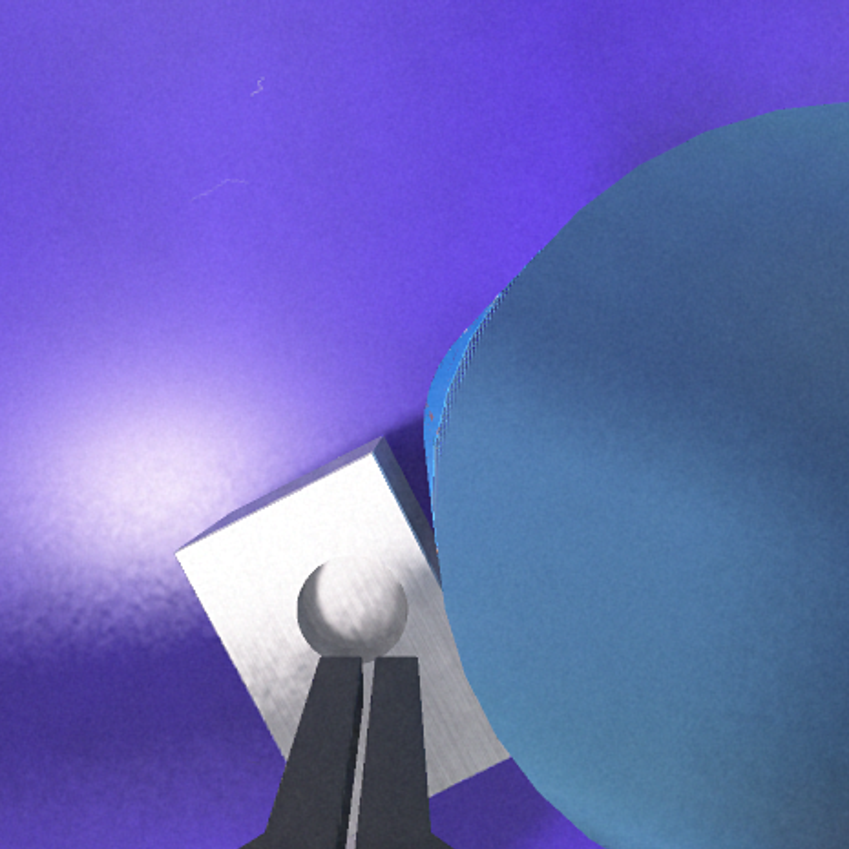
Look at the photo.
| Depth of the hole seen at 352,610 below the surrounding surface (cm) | 1.0 |
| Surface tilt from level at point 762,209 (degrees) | 64 |
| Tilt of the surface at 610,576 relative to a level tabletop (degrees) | 64 |
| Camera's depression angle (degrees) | 87 |
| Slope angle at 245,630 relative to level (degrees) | 0 |
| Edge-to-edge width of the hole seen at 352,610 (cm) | 2.2 |
